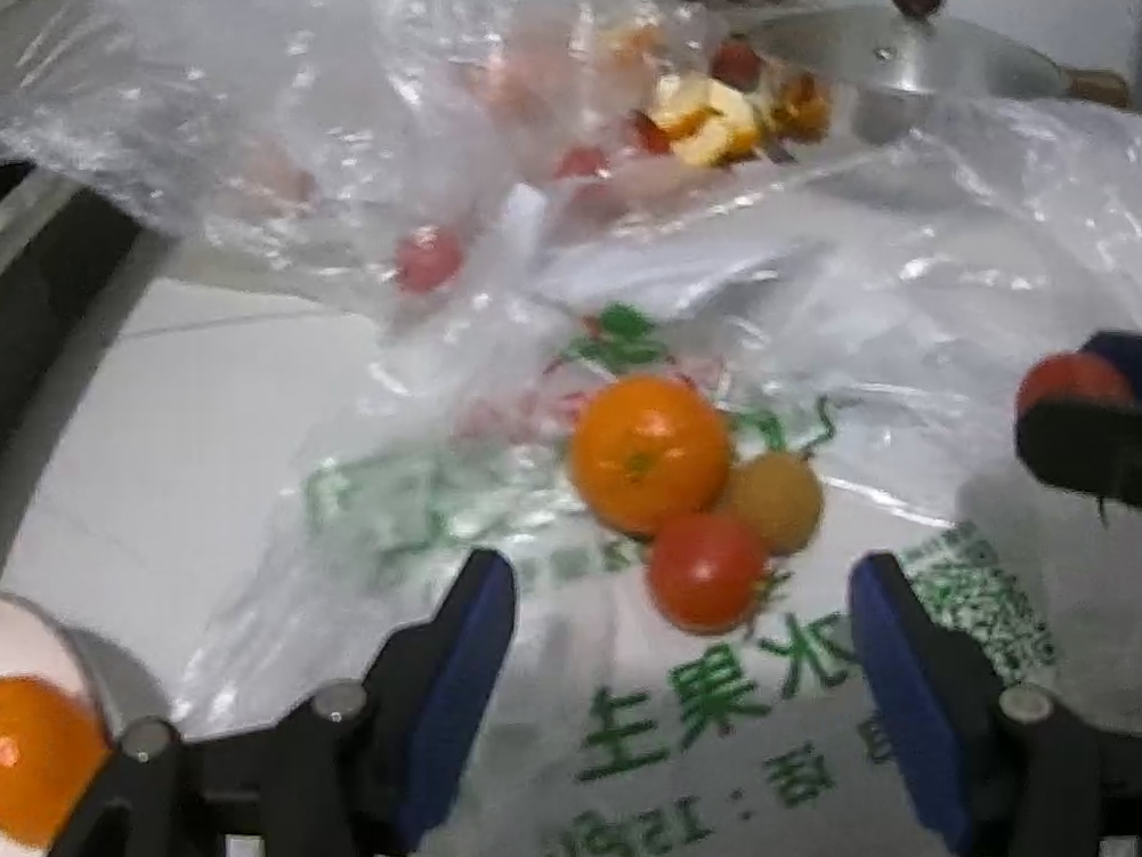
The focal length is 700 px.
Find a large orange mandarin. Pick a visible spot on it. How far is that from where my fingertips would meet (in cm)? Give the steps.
Where the fingertips would meet: at (674, 573), depth ≈ 13.1 cm
Large orange mandarin: at (652, 450), depth ≈ 16.4 cm
Ahead = object depth − fingertip depth = 16.4 − 13.1 = 3.3 cm
Right of the fingertips ≈ -0.5 cm
Down from the fingertips ≈ -2.1 cm
Distance = √(ahead² + right² + down²) = √(3.3² + (-0.5)² + (-2.1)²) = 3.9 cm
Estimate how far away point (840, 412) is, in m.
0.213
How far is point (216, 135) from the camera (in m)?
0.243
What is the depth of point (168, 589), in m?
0.168
